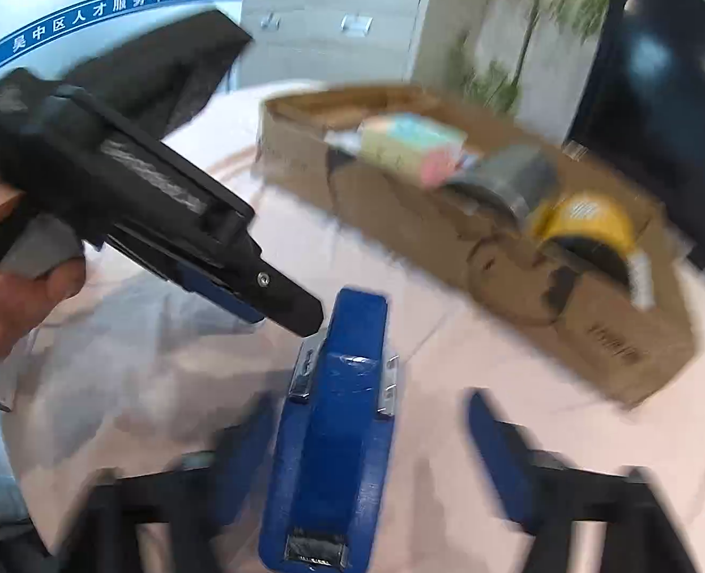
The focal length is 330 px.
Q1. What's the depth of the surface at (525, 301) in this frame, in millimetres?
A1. Maybe 216 mm.

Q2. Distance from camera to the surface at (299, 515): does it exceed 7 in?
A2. No

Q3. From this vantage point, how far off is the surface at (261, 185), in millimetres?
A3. That's 342 mm.

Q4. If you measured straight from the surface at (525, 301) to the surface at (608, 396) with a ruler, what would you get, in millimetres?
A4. About 118 mm, straight-line.

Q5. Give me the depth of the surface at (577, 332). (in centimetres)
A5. 19.7 cm, roughly.

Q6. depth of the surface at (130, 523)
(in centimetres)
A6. I'd say 5.2 cm.

